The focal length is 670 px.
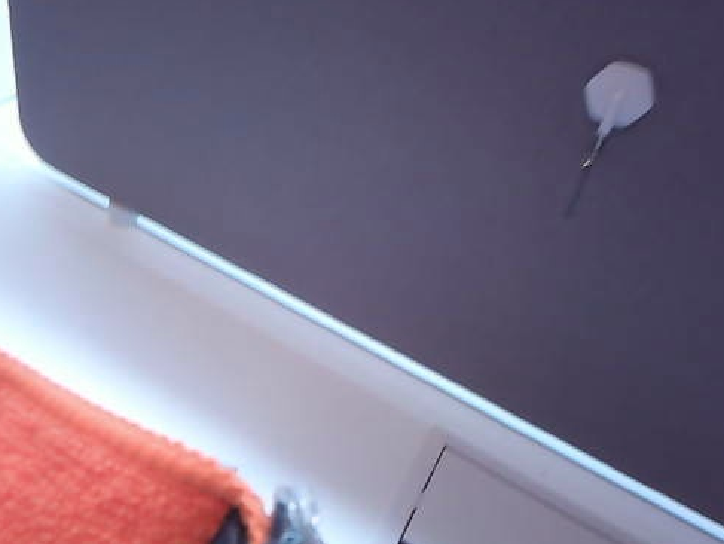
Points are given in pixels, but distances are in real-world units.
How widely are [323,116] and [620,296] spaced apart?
0.202 meters

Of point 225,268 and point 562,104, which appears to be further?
point 225,268

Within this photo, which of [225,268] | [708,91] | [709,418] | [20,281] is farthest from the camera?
[225,268]

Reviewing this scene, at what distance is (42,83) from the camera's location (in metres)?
0.502

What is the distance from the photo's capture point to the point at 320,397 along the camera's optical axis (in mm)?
473

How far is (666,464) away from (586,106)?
240 millimetres

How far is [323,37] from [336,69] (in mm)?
19

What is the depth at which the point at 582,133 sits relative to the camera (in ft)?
1.155

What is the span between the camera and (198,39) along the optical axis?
0.419 metres

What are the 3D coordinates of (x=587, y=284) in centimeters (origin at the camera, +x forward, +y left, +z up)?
(39.7, -13.0, -0.7)

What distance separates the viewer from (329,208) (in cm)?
44.8

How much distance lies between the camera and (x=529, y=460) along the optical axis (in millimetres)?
476

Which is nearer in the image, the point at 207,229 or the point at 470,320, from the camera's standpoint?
the point at 470,320

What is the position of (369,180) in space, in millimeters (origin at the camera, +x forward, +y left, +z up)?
(422, -5, 57)

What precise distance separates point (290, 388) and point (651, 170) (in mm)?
267

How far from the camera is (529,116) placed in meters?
0.358

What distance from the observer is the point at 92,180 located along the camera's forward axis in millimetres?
539

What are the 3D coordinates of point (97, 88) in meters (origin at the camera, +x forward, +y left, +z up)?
(0.480, 0.192, 0.133)

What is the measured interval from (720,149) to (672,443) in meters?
0.194

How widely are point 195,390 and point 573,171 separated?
275 mm

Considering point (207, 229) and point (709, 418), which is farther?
point (207, 229)

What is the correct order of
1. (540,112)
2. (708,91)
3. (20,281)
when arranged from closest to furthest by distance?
(708,91)
(540,112)
(20,281)

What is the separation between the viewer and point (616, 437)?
0.449 m
